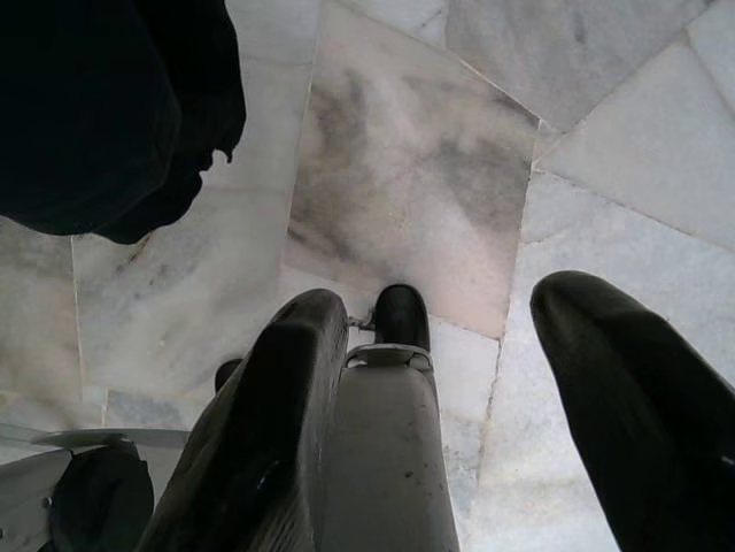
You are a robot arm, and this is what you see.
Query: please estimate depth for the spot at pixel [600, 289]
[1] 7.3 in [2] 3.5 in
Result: [2]
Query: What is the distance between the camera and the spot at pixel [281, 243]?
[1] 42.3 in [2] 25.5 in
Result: [2]
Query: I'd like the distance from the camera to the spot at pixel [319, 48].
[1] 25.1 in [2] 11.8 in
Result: [1]
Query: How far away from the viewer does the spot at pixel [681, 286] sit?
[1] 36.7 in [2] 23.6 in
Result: [2]
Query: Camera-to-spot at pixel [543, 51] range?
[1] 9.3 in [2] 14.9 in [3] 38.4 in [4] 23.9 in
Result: [4]
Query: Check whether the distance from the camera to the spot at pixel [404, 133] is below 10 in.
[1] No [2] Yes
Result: [1]
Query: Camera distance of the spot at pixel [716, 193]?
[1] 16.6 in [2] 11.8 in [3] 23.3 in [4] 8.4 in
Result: [3]
